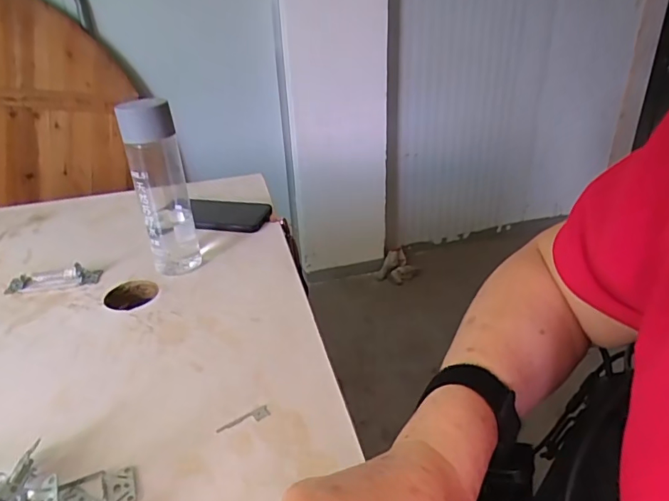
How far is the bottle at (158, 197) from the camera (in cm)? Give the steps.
Edges: (139, 98), (183, 273)
True size ≈ 21.2 cm
Size in the image = √((183 − 139)² + (273 − 98)²) = 180 px
Focal length ≈ 490 px
Distance from the camera = focal length × true size ÷ size in the image = 490 × 21.2 ÷ 180 = 57.7 cm
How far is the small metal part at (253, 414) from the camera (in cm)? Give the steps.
Edges: (216, 432), (267, 406)
True size ≈ 4.7 cm
Size in the image = √((267 − 216)² + (432 − 406)²) = 57 px
Distance from the camera = focal length × true size ÷ size in the image = 490 × 4.7 ÷ 57 = 40.4 cm
